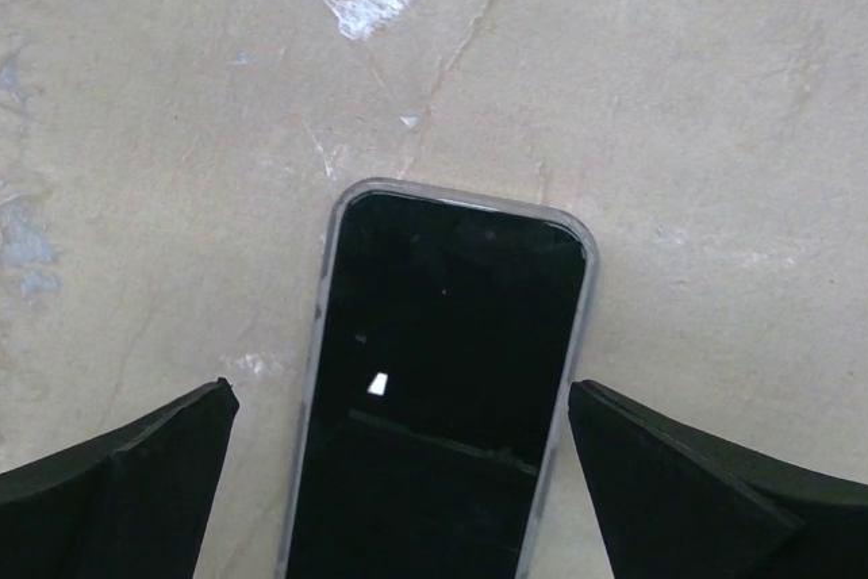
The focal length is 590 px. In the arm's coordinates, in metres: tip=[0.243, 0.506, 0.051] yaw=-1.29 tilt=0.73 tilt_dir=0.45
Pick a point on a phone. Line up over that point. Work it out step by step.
Phone: pixel (456, 280)
Spot straight below the gripper: (415, 344)
Gap right in the picture ≈ 0.012 m
Gap up in the picture ≈ 0.019 m
Picture right, in the arm's axes = (cos(yaw), sin(yaw)) = (cos(-1.29), sin(-1.29)) = (0.277, -0.961)
Picture up, in the arm's axes = (-sin(yaw), cos(yaw)) = (0.961, 0.277)
Move = gap right × picture right + gap up × picture up = 0.012 × (0.277, -0.961) + 0.019 × (0.961, 0.277) = (0.022, -0.006) m
Goal = tip + move = (0.243, 0.506) + (0.022, -0.006) = (0.265, 0.500) m
Length of the move = √(0.022² + (-0.006)²) = 0.023 m
Lined up to begin with (within 0.02 m)? 0.023 ≥ 0.02, so no
